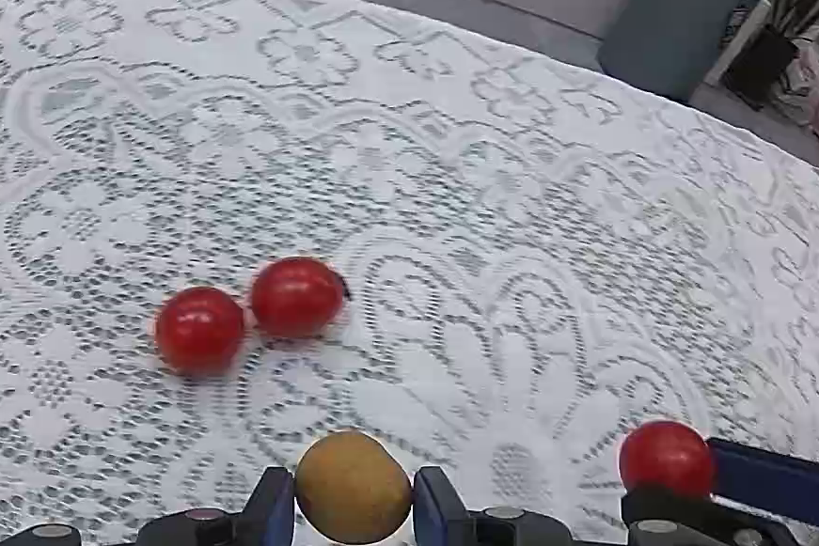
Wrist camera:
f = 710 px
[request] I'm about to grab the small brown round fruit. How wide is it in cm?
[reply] roughly 2.7 centimetres
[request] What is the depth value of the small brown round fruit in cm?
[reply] roughly 14.6 centimetres
